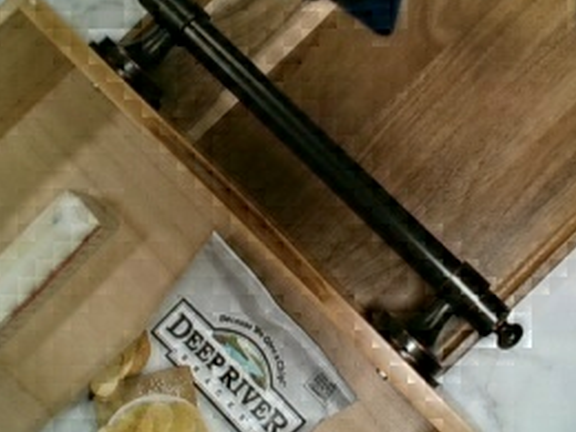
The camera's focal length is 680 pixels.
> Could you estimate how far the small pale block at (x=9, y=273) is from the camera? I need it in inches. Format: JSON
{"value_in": 16.6}
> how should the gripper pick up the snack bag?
Pinch it gently by an edge so the contents don't get crushed.
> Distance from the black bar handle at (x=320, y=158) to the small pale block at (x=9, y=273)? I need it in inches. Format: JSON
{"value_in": 7.7}
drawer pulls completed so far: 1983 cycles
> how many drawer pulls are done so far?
1983 cycles
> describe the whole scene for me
A wooden drawer or tray with a dark metal bar along its edge sits over a pale marbled surface. Inside it are a Deep River snack bag and a whitish block-like item. There's brown wood on the other side of the bar and a bit of something dark blue at the top.
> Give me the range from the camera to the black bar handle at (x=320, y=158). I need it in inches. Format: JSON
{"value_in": 14.9}
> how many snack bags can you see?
There is one snack bag.
